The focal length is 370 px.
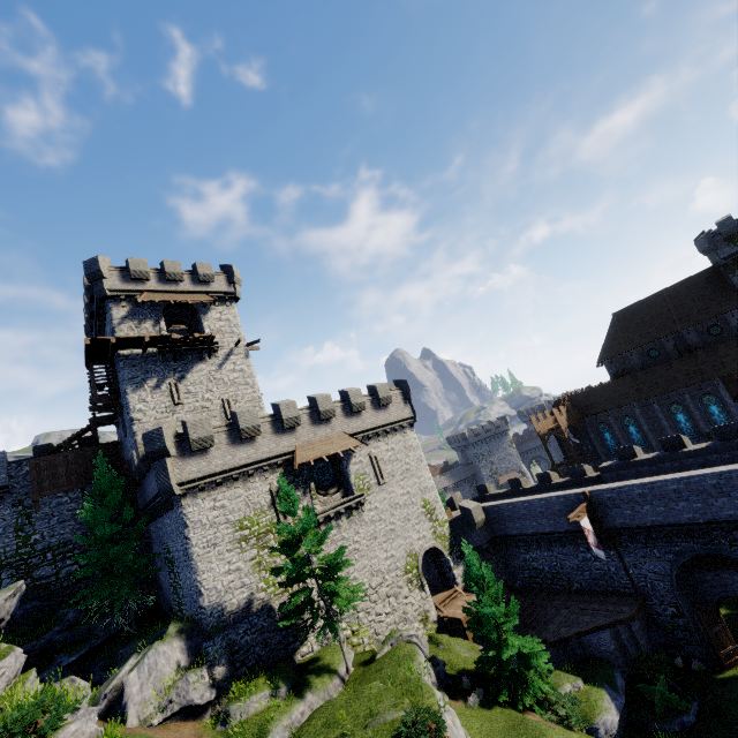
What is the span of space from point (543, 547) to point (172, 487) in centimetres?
2727

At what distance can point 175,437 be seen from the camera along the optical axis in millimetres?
21766

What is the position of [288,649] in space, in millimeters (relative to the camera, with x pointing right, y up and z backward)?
(-4432, -15528, -20406)

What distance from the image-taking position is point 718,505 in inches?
809

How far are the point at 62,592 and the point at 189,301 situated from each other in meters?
22.9

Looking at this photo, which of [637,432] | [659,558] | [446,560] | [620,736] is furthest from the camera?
[637,432]

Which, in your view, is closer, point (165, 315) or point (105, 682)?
point (105, 682)

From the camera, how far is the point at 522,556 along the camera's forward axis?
30.7 m

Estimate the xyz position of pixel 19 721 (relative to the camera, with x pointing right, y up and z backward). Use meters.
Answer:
(-8.94, -9.00, -9.43)

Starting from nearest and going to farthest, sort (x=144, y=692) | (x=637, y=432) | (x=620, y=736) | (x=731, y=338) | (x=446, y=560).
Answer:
(x=144, y=692), (x=620, y=736), (x=446, y=560), (x=731, y=338), (x=637, y=432)

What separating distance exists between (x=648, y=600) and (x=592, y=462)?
27.3 metres

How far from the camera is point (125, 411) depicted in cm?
2677

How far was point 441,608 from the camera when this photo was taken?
1065 inches

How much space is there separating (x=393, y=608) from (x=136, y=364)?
83.1 feet

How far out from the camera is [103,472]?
2606cm

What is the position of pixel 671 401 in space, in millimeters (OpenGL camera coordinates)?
(34274, -3721, -41781)

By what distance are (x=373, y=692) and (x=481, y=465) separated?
66.7m

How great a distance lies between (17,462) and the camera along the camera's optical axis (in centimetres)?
2750

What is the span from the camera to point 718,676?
21.1 m

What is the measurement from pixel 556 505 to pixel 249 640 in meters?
22.2

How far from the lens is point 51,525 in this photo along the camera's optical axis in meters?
27.2

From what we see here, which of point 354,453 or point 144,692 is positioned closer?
point 144,692

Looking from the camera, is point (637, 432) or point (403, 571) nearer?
point (403, 571)
